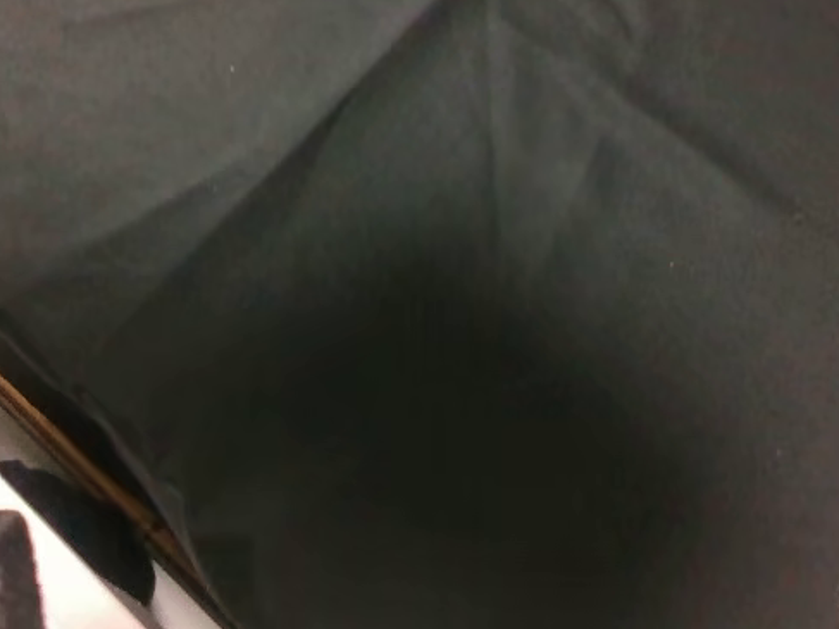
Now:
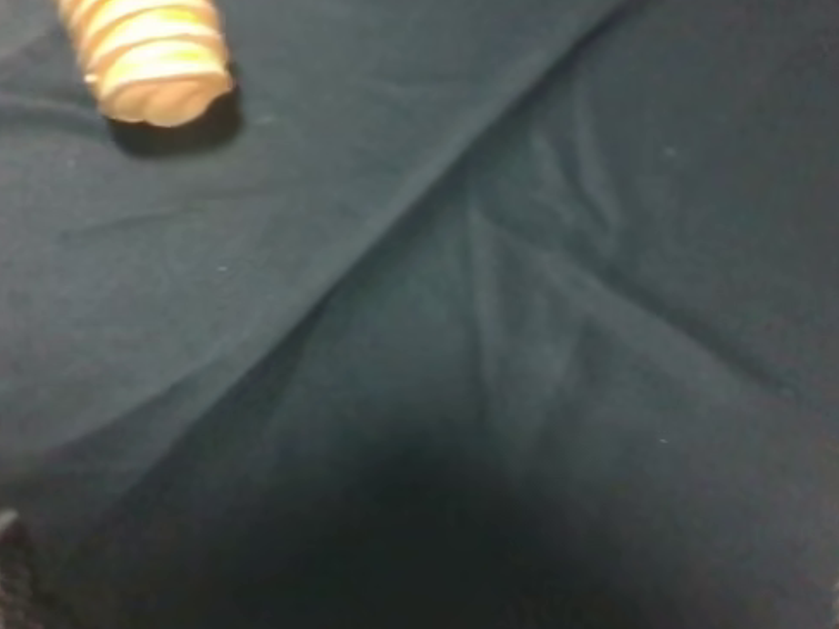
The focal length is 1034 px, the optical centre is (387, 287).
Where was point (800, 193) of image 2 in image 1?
[833, 3]
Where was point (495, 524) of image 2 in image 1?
[500, 338]
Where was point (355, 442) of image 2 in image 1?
[368, 254]
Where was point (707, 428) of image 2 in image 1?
[712, 249]
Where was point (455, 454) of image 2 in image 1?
[465, 269]
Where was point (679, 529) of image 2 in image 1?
[676, 347]
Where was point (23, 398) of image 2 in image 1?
[38, 199]
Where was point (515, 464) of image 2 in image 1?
[523, 280]
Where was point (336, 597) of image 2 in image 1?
[348, 401]
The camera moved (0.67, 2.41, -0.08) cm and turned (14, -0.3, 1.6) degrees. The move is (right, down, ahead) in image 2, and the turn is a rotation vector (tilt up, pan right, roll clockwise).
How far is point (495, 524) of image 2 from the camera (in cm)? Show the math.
Match in image 1: (500, 338)
Lens distortion: small
With the camera's turn undone = (500, 338) rotated by (-14, 0.3, -1.6) degrees = (516, 596)
Parallax in y = 596 - 524 = 72 px
Pixels from centre = 596 - 287 = 309 px
Depth = (focal length · move down - pixels from centre · move ahead) / parallax = (1034 · 2.41 - 309 · (-0.08)) / 72 = (2491.94 - (-24.72)) / 72 = 2516.66 / 72 = 35.0 cm
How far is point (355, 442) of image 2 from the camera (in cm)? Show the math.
Match in image 1: (368, 254)
Lens distortion: small
With the camera's turn undone = (368, 254) rotated by (-14, 0.3, -1.6) degrees = (376, 510)
Parallax in y = 510 - 442 = 68 px
Pixels from centre = 510 - 287 = 223 px
Depth = (focal length · move down - pixels from centre · move ahead) / parallax = (1034 · 2.41 - 223 · (-0.08)) / 68 = (2491.94 - (-17.84)) / 68 = 2509.78 / 68 = 36.9 cm
